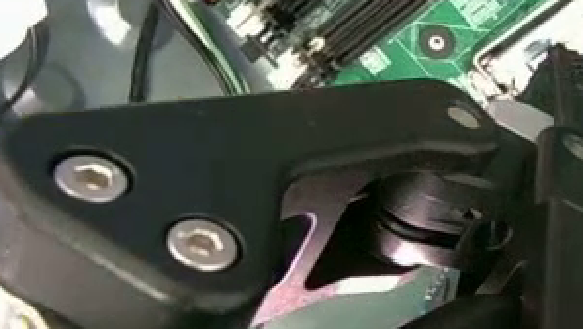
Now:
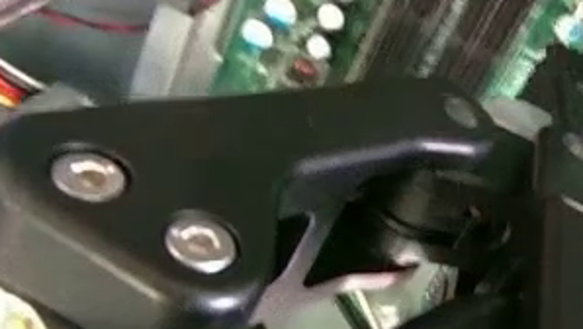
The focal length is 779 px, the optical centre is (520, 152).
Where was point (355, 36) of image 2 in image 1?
out of view
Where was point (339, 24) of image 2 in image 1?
out of view
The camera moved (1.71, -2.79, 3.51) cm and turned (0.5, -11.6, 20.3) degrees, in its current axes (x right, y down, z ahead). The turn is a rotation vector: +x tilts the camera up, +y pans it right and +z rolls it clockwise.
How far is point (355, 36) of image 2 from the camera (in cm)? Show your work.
In image 1: out of view, so can't triangulate
Depth by eye ≈ 20.3 cm
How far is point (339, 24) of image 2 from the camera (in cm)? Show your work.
In image 1: out of view, so can't triangulate
Depth by eye ≈ 19.5 cm
